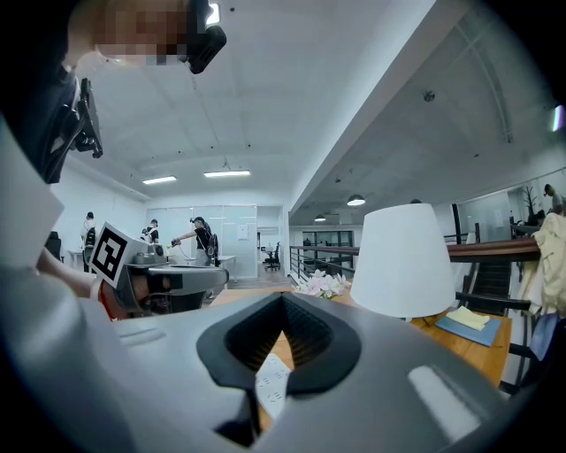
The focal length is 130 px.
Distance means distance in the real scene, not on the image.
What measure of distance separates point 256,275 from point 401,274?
4.134m

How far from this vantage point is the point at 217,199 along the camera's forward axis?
4153 millimetres

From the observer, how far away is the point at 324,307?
7.6cm

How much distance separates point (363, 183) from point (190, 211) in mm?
6001

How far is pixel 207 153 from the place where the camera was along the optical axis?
3352mm

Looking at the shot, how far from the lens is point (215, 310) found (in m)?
0.066

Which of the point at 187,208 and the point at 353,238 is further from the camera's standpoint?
the point at 353,238

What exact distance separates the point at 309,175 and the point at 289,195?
2.177 meters

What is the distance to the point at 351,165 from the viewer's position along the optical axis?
10.816 ft

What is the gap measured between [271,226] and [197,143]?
356.6 centimetres

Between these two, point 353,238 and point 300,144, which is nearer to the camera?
point 300,144

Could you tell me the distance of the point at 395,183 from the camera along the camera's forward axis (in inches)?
148.26

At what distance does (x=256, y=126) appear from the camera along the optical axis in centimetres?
263.2

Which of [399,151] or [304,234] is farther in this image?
[304,234]

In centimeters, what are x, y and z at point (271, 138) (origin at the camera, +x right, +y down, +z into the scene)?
(-28.3, -225.2, 301.0)

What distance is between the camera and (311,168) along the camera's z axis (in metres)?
2.197

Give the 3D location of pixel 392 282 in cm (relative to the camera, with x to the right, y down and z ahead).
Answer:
(16.0, 8.1, 15.7)

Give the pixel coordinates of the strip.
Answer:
[272,386]
